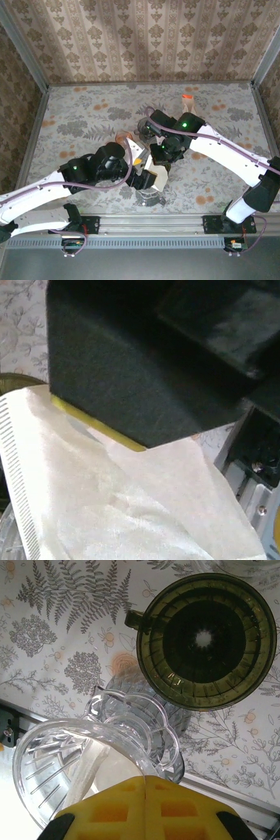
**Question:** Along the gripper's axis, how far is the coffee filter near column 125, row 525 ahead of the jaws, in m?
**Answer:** 0.022

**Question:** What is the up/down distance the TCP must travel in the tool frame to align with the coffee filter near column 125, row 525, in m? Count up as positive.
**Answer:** -0.027

